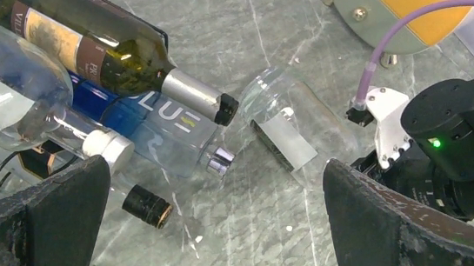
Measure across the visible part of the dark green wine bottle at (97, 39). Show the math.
Physical size ≈ 7.4 cm
Edges: (80, 74), (115, 6)
Apparent size = √((115 − 80)² + (74 − 6)²) = 76 px
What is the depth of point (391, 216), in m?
0.088
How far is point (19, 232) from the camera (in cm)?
8.4
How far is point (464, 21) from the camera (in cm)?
50.3
